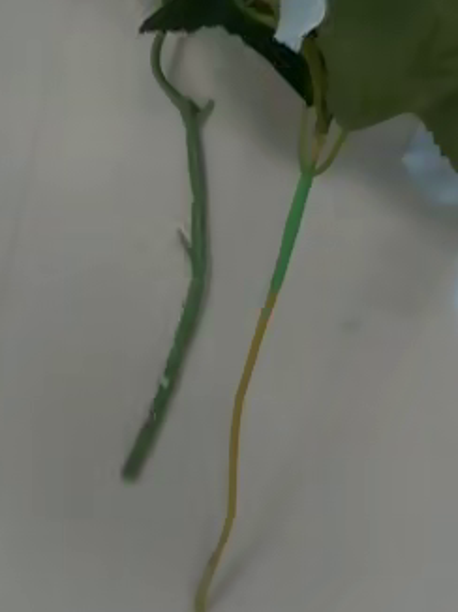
### Is the spot at column 295, row 61 nearer than 310 mm to the camera or not?
Yes

### In terms of distance to the camera, which is greater: the spot at column 235, row 586 or the spot at column 410, row 81?
spot at column 235, row 586

### How far away from the viewer does the spot at column 92, row 162 sit? Give it in millimetres. Just the number.
332

### How far does the camera sit from the spot at column 263, row 464? Give it in millimetres. Just the number.
300

### Out of the spot at column 297, row 470 and the spot at column 62, row 154, which one is the farther away?
spot at column 62, row 154

